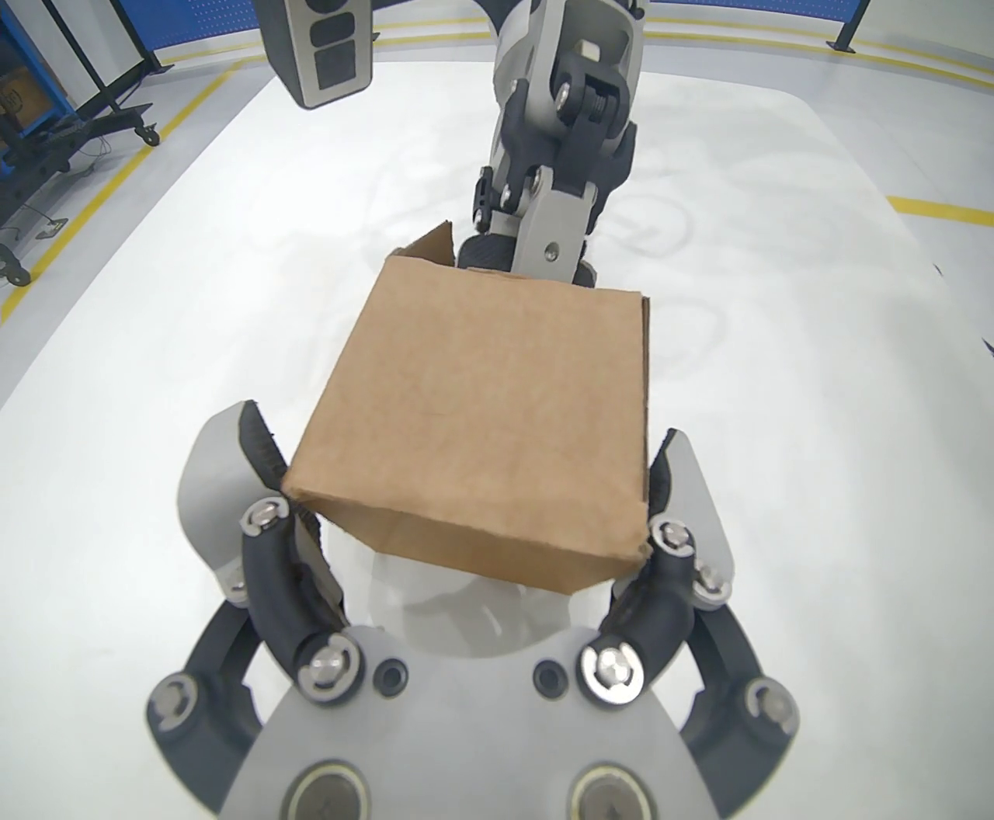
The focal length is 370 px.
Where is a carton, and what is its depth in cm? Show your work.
Location: (482, 420)
Edges: (320, 399), (645, 450)
Span in pixels = √((645 - 320)² + (450 - 399)²) = 329 px
Real span ≈ 8.0 cm
Distance = focal length × real span / span in pixels = 370 × 8.0 / 329 = 9.0 cm
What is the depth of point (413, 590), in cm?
14.5
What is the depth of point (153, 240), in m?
0.259
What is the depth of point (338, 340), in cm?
20.7
